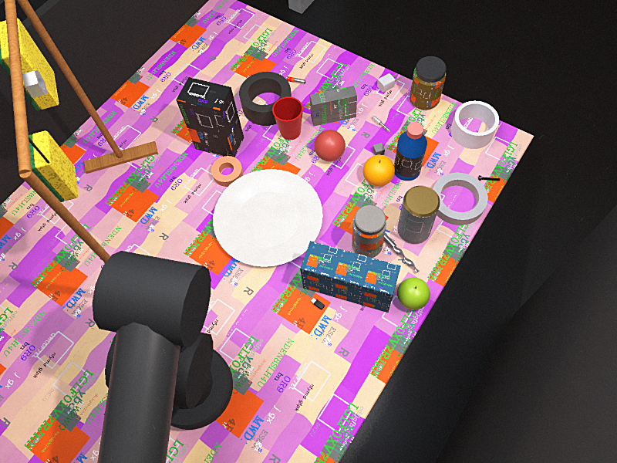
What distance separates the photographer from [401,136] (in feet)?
3.505

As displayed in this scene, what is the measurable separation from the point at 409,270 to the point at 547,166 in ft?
4.634

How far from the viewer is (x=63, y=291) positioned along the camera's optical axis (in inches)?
42.34

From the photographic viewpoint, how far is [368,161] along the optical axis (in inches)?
43.86

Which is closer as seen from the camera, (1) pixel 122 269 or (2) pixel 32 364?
(1) pixel 122 269

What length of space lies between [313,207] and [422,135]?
10.16 inches

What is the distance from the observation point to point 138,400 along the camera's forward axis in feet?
2.213

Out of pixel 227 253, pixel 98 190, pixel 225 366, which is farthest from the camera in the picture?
pixel 98 190

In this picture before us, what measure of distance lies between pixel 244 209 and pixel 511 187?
4.586 ft

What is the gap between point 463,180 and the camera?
1116mm

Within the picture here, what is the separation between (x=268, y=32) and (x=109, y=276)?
2.873 ft

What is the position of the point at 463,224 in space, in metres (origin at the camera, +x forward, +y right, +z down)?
(1.096, 0.311, -0.013)

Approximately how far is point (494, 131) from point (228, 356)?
28.03 inches

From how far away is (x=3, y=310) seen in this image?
1.063 meters

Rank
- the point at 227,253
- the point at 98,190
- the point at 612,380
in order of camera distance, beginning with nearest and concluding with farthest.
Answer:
the point at 612,380, the point at 227,253, the point at 98,190

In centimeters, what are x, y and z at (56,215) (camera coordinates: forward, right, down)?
(115.3, -53.2, -3.3)

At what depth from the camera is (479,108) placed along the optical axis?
3.875ft

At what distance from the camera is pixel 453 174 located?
1.123 metres

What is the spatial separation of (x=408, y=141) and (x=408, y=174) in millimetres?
93

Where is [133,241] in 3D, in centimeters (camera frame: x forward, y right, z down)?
(111.7, -35.9, 2.1)

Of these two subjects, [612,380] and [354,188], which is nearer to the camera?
[612,380]

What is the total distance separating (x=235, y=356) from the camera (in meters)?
1.001
